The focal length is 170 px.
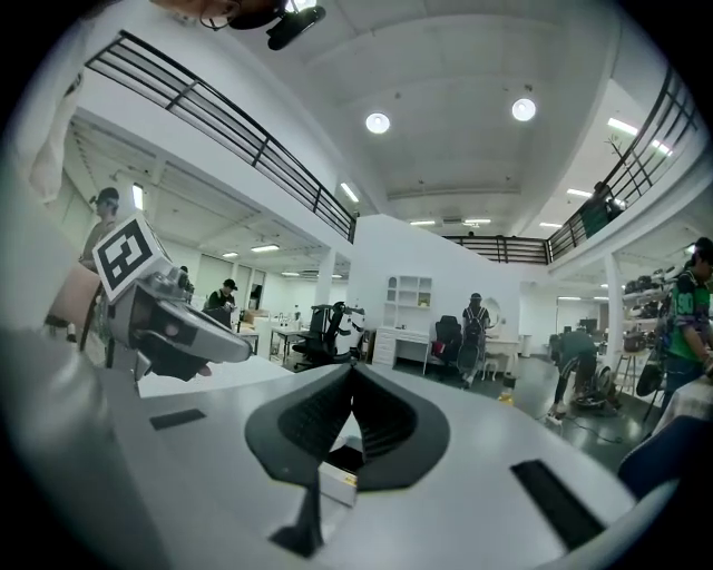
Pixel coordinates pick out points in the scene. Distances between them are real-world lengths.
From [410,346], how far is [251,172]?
4.473 meters

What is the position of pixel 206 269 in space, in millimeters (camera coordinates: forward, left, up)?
(5279, 5906, 489)

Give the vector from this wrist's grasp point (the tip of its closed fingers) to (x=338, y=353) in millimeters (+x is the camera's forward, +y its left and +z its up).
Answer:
(2692, 326, -1195)

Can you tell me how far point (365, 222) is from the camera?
4478mm

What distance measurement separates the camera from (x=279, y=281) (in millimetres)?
6968

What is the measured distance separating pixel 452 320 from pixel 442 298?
487mm

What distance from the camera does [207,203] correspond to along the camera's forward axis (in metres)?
2.504

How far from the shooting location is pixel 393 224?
4.072 meters

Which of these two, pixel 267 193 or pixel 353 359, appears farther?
pixel 353 359

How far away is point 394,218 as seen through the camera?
408.8 centimetres

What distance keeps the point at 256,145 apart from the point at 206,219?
2.360 metres

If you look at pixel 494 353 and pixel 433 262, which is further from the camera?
pixel 433 262

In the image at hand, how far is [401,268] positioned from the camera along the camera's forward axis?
12.346ft

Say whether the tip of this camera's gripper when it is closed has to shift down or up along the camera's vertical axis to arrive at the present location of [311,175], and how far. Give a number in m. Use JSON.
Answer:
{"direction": "up", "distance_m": 2.432}

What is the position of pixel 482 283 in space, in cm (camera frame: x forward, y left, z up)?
(305.8, -265.5, -1.9)

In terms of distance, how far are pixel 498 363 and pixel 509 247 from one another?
373.0 centimetres

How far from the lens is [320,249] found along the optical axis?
4379 millimetres

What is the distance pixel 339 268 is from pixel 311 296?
8.231ft

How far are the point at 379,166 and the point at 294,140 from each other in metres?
3.428

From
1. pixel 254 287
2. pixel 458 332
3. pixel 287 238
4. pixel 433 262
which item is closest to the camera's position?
pixel 458 332

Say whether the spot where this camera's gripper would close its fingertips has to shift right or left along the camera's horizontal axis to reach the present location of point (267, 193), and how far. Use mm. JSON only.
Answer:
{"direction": "left", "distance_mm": 1493}

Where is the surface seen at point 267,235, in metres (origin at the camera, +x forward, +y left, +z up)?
(3.961, 2.307, 1.218)

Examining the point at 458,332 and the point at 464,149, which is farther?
the point at 464,149

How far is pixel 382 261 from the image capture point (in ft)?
13.071

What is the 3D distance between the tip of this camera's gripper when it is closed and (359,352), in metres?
3.564

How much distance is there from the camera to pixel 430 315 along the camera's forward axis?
3.335 meters

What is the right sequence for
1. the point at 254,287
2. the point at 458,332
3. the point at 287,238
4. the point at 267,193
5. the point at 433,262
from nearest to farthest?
the point at 267,193, the point at 458,332, the point at 433,262, the point at 287,238, the point at 254,287
